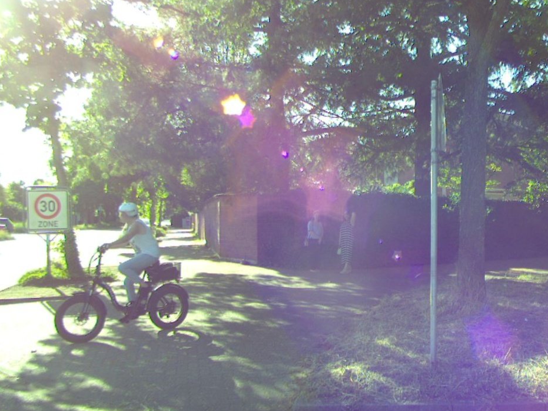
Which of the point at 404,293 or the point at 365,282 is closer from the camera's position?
the point at 404,293

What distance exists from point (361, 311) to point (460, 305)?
1830mm

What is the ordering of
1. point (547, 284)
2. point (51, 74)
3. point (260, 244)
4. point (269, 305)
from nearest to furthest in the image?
1. point (269, 305)
2. point (547, 284)
3. point (51, 74)
4. point (260, 244)

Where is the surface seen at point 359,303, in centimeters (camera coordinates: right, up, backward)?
(149, -162, -993)

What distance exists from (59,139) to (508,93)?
11876 millimetres

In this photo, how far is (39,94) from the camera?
12.8m

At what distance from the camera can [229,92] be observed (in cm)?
1352

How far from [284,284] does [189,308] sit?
4.14 metres

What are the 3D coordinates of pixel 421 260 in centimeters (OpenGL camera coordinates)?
(434, -155, -1672)

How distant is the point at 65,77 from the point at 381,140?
21.7ft

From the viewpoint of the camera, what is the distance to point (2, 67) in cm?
1356

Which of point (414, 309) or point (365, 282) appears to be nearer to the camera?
point (414, 309)

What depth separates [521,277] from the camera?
1210 cm

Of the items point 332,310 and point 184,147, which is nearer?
point 332,310

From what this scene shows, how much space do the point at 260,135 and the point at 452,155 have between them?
2325cm

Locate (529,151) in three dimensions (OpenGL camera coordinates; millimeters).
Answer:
(9486, 1950, -20663)

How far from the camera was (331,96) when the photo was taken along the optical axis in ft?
45.6

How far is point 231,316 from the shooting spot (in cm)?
902

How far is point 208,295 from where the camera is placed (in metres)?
11.1

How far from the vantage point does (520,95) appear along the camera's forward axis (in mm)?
14039

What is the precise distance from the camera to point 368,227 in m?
17.7

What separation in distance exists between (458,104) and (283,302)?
16299mm

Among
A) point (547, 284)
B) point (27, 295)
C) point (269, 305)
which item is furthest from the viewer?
point (27, 295)
